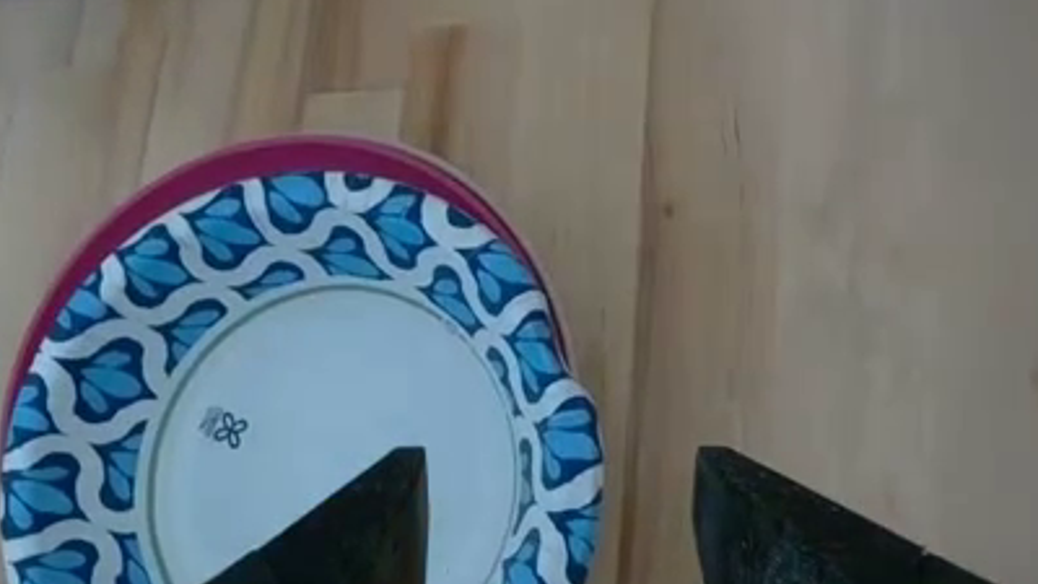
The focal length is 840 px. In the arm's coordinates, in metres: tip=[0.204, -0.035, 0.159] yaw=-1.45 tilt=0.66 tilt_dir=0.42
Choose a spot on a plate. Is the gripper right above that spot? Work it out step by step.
Plate: at (302, 325)
Where the gripper would land: (654, 549)
Error right in the image ≈ -0.118 m
Error up in the image ≈ 0.079 m
Image right, in the arm's axes = (cos(yaw), sin(yaw)) = (cos(-1.45), sin(-1.45)) = (0.121, -0.993)
Image up, in the arm's axes = (-sin(yaw), cos(yaw)) = (0.993, 0.121)
Move = error right × image right + error up × image up = -0.118 × (0.121, -0.993) + 0.079 × (0.993, 0.121) = (0.064, 0.127) m
New position = tip + move = (0.204, -0.035) + (0.064, 0.127) = (0.268, 0.092) m
Distance to move = √(0.064² + 0.127²) = 0.142 m
Lined up (within 0.02 m)? 0.142 ≥ 0.02, so no
